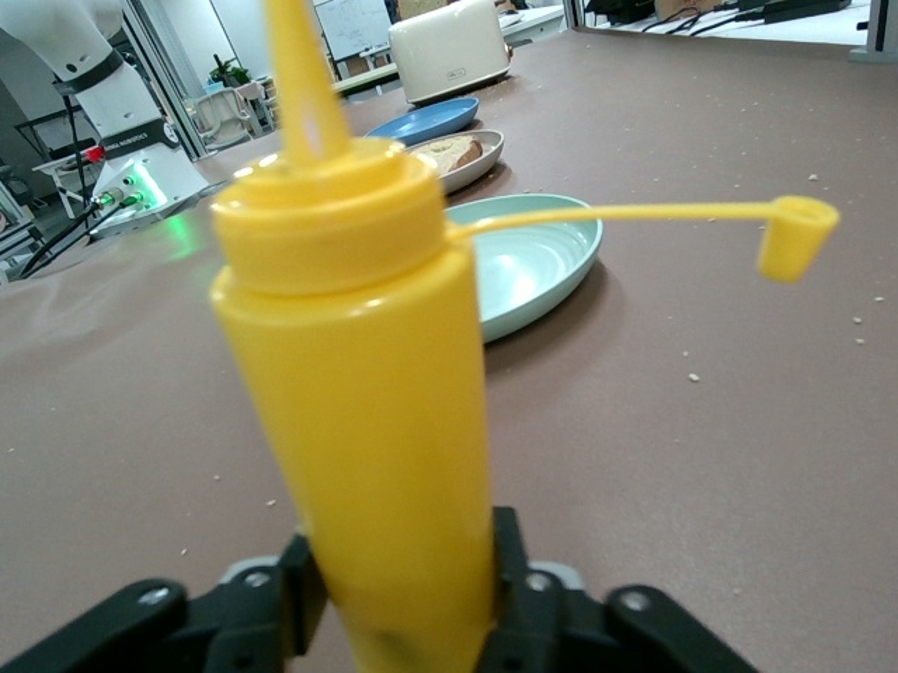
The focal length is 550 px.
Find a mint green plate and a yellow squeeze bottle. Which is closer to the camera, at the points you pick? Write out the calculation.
Mint green plate: at (531, 267), depth ≈ 35.9 cm
Yellow squeeze bottle: at (344, 293), depth ≈ 7.4 cm
Comparison: 7.4 < 35.9
Closer: yellow squeeze bottle
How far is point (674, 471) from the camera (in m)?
0.20
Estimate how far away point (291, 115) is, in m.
0.07
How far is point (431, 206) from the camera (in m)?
0.08
